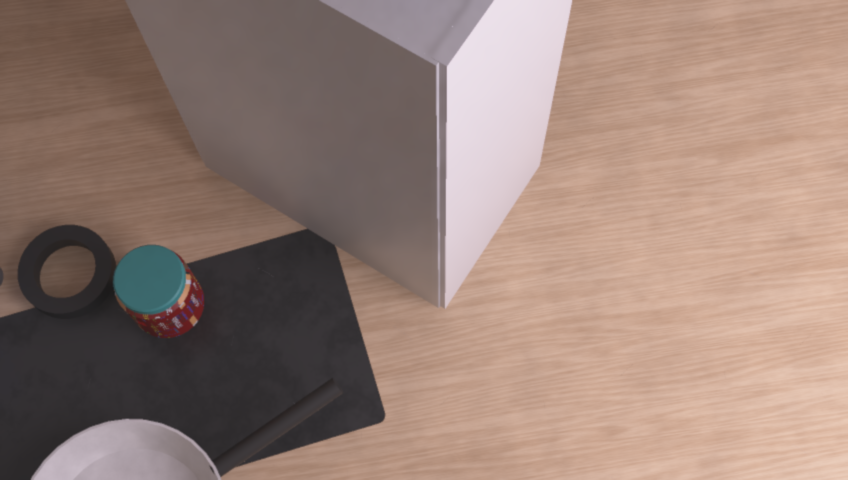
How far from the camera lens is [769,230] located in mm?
1434

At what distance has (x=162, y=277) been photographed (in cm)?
130.9

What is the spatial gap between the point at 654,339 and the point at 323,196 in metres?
0.441

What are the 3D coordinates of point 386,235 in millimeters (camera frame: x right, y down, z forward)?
(-42, -5, 1269)

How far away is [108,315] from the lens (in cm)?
140.8

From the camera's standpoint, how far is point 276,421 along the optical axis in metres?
1.298

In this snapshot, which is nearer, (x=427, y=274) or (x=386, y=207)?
(x=386, y=207)

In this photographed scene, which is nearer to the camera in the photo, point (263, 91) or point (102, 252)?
point (263, 91)

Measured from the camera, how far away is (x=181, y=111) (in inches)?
52.01

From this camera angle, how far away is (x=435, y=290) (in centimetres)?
134.4

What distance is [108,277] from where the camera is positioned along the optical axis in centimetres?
139.9

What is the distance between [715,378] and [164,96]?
0.793 m

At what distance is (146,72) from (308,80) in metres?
0.593

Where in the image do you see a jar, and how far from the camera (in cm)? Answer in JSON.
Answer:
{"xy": [158, 291], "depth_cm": 130.4}

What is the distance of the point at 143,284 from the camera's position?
1307 millimetres

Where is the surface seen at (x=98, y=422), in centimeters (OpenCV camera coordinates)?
(-38.9, 21.8, 136.2)

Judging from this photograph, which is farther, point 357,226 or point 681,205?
point 681,205

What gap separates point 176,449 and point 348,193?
37.7 cm
